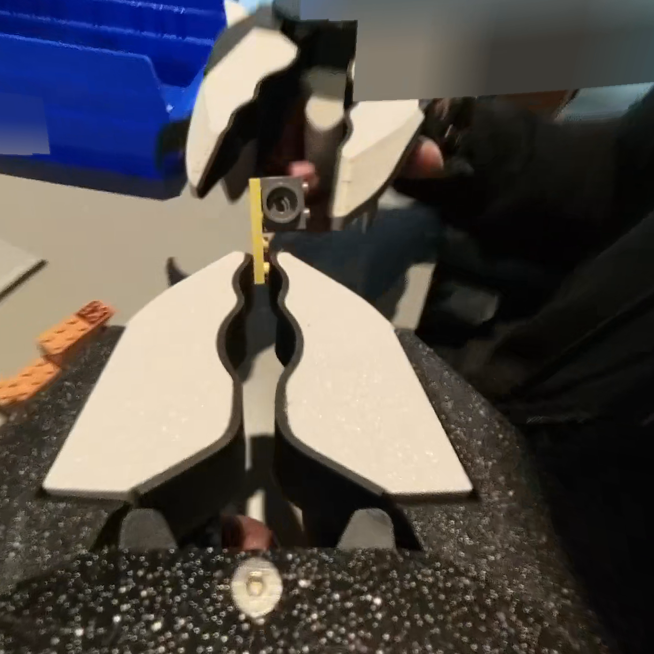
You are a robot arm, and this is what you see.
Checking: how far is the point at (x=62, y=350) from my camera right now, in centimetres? The point at (x=62, y=350) sits about 20.7 cm away.
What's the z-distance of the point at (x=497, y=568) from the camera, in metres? Roughly 0.061 m from the viewpoint.
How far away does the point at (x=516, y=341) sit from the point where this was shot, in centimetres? It's about 30.1 cm away.
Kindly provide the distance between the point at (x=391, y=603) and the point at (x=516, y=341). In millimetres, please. ~273 mm
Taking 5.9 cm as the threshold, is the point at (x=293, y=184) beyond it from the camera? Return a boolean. True
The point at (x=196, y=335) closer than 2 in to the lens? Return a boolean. False
